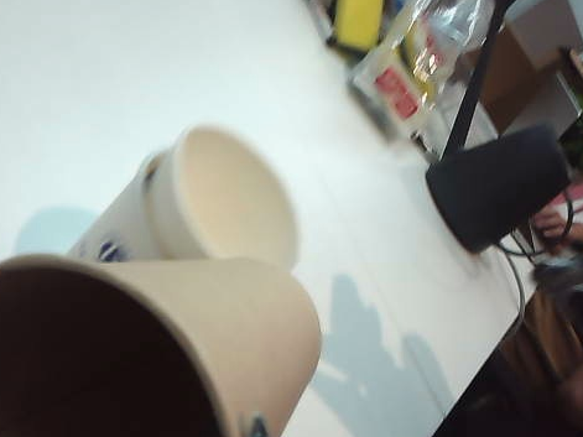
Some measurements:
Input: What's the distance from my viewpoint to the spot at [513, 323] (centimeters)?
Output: 84.2
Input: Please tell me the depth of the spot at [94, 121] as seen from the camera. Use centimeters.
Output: 34.2
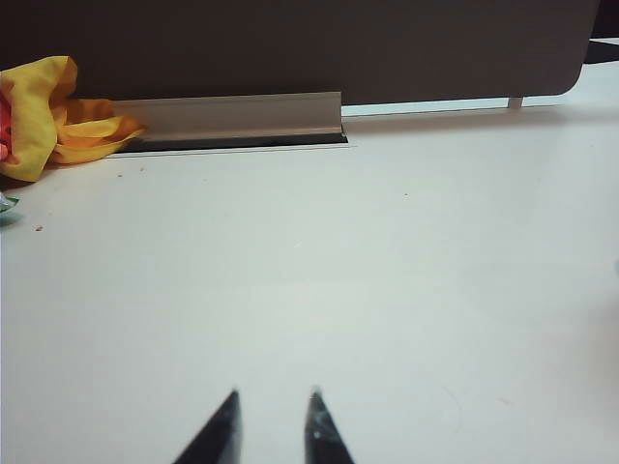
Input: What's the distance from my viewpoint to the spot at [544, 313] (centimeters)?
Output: 33.1
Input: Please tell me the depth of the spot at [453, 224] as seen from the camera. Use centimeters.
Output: 44.7
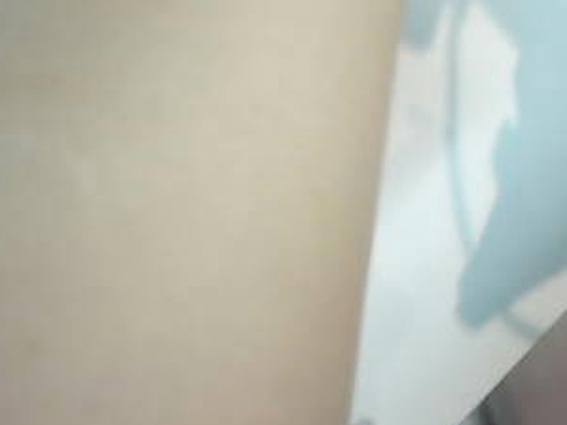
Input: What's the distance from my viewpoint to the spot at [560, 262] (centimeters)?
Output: 31.5
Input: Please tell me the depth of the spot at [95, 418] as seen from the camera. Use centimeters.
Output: 7.3
